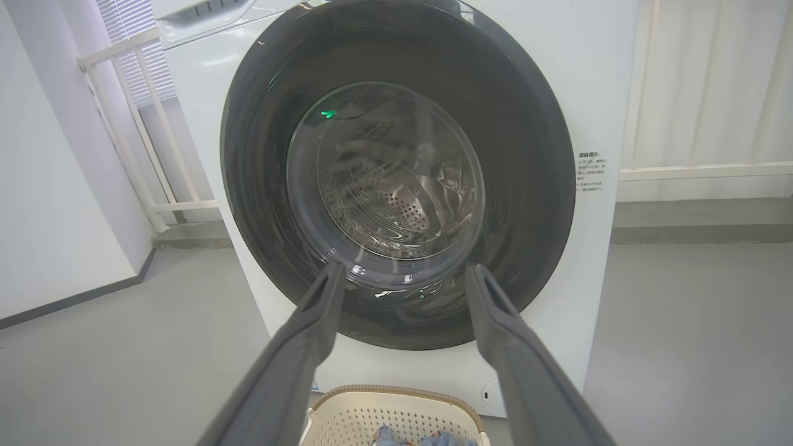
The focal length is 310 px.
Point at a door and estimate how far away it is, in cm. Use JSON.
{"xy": [526, 186], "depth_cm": 33.6}
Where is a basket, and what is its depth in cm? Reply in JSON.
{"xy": [347, 415], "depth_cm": 55.1}
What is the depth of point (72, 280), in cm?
131.1
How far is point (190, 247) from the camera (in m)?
1.760
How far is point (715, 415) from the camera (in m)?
0.519
